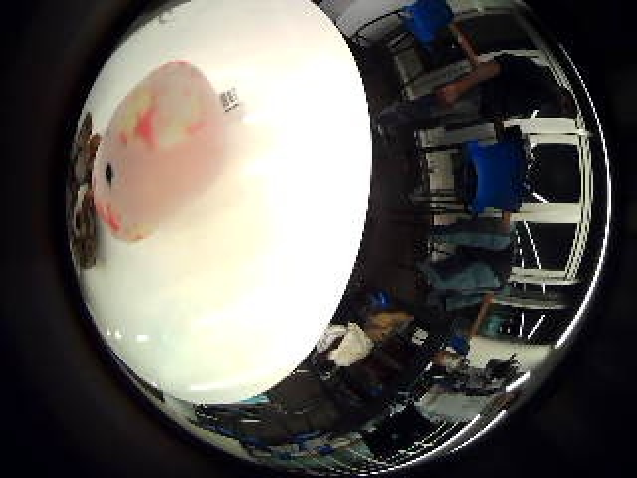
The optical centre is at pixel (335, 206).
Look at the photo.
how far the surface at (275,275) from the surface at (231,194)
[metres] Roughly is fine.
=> About 0.10 m.
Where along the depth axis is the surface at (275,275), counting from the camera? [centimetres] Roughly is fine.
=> Its depth is about 15 cm.
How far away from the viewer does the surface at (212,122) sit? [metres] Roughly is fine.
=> The depth is 0.11 m.
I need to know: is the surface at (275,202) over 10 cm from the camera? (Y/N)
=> Y
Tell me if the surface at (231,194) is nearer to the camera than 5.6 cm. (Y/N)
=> N
